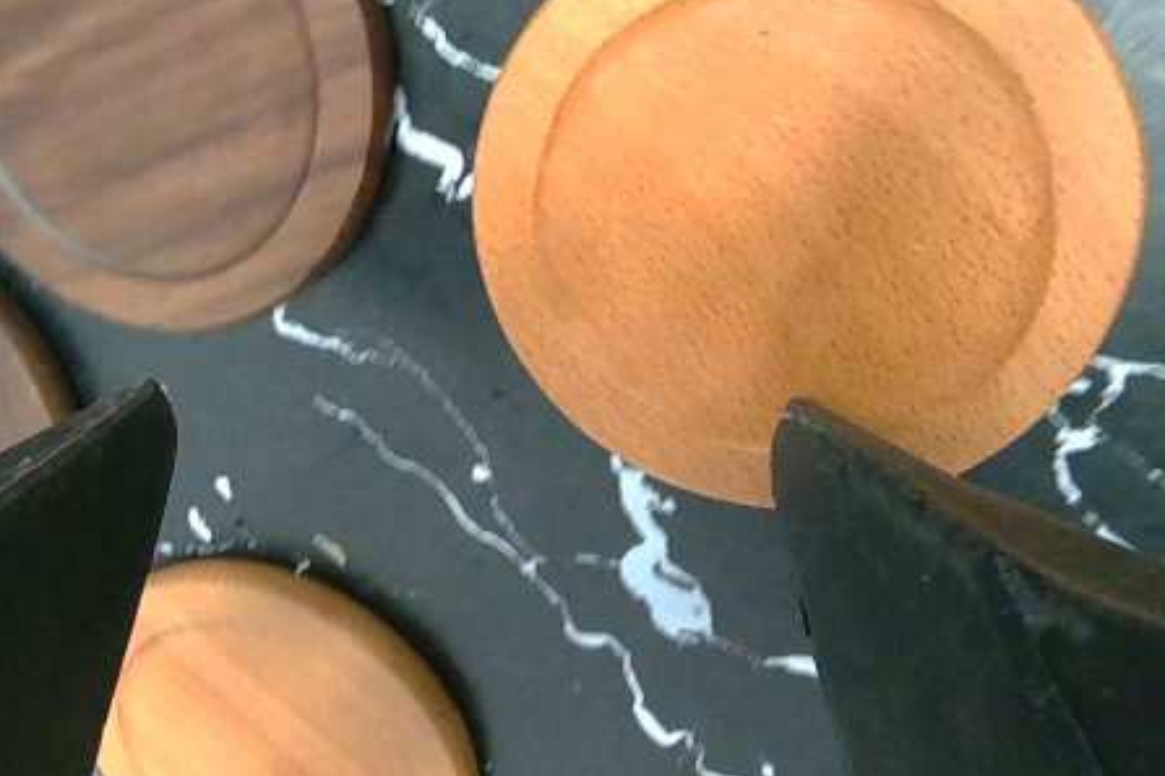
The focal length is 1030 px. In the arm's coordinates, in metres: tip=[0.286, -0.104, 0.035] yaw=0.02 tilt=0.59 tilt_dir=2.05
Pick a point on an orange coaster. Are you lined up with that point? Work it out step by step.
Orange coaster: at (811, 178)
Going straight down, the gripper lands at: (507, 358)
Error right in the picture ≈ 0.045 m
Error up in the picture ≈ 0.036 m
Picture right, in the arm's axes = (cos(yaw), sin(yaw)) = (cos(0.02), sin(0.02)) = (1.000, 0.020)
Picture up, in the arm's axes = (-sin(yaw), cos(yaw)) = (-0.020, 1.000)
Move = error right × picture right + error up × picture up = 0.045 × (1.000, 0.020) + 0.036 × (-0.020, 1.000) = (0.044, 0.037) m
Target = tip + move = (0.286, -0.104) + (0.044, 0.037) = (0.330, -0.067) m
Distance to move = √(0.044² + 0.037²) = 0.057 m
Lined up (within 0.02 m)? 0.057 ≥ 0.02, so no
